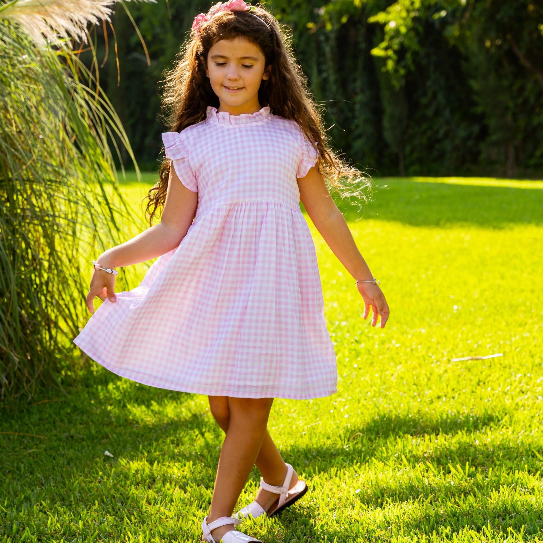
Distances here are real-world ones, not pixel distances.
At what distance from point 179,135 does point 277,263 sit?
0.60 m

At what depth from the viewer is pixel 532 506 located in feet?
13.1

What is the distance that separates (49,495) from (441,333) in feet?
12.8

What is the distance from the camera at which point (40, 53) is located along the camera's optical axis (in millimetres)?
5711

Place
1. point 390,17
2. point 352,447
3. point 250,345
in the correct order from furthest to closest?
point 390,17, point 352,447, point 250,345

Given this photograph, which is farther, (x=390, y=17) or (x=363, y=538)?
(x=390, y=17)

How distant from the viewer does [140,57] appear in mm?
47348

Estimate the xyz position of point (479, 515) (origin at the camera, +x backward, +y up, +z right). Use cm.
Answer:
(-392, -70, 60)

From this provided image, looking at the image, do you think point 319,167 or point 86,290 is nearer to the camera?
point 319,167

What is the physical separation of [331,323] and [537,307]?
133 cm

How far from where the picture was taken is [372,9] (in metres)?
32.7

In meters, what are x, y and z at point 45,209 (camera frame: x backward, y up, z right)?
(-5.87, 0.26, -0.97)

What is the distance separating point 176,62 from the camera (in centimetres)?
570

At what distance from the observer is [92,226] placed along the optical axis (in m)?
6.11

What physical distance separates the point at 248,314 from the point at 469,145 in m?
34.4

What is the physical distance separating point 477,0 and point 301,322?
88.3 ft

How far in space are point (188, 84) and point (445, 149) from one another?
3418cm

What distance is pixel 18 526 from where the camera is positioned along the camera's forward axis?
404 centimetres

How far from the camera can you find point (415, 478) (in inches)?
176

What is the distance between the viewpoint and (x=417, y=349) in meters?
7.46

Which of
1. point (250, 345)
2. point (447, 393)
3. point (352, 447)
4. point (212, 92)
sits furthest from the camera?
point (447, 393)

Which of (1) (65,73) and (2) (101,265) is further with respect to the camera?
(1) (65,73)

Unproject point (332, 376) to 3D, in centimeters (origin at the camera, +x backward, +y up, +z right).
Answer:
(-376, -29, 17)
